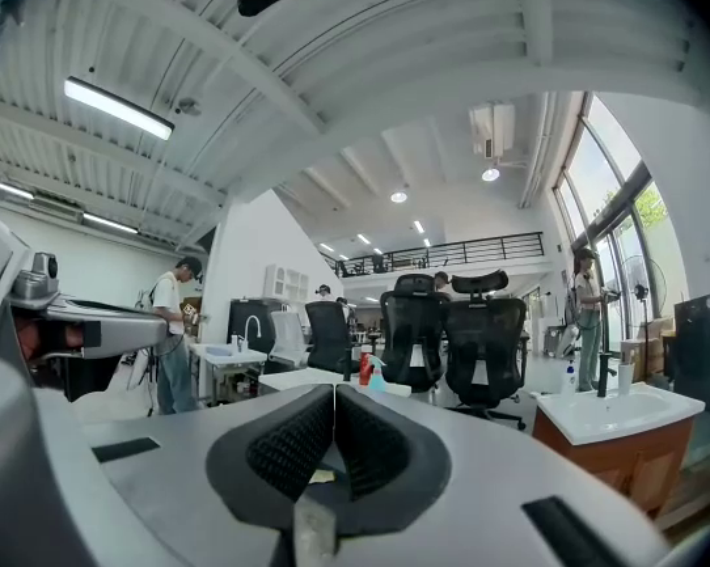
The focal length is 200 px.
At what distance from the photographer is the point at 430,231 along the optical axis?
6.332 metres

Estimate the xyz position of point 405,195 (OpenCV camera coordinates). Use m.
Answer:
(1.425, -2.427, 5.251)

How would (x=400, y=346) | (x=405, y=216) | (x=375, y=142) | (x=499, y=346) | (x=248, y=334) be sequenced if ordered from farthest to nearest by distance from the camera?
(x=405, y=216) > (x=375, y=142) > (x=248, y=334) > (x=400, y=346) > (x=499, y=346)

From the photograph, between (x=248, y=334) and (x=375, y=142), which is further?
(x=375, y=142)

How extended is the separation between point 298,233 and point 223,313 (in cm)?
276.0

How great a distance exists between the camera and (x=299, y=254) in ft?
14.063

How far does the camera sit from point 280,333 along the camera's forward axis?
1967mm

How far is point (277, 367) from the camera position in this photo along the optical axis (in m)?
1.911

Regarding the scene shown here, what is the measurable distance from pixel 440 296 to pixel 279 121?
2.008 metres

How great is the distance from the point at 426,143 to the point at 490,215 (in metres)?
2.622

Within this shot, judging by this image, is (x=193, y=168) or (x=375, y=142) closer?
(x=193, y=168)

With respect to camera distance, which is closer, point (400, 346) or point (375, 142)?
point (400, 346)

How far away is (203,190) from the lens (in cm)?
214.4

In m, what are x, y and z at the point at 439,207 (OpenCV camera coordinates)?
(2.603, -2.312, 5.724)

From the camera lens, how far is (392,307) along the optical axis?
4.529 ft

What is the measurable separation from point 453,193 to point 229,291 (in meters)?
6.279

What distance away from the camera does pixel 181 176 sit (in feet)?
6.099

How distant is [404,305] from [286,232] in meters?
3.414

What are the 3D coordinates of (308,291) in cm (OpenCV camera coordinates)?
(-101.6, 17.0, 424.2)

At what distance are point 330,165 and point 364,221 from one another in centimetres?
224.6

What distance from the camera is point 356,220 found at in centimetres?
705.1

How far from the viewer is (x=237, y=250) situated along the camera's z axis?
2259mm

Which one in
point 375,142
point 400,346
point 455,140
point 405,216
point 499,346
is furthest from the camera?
point 405,216
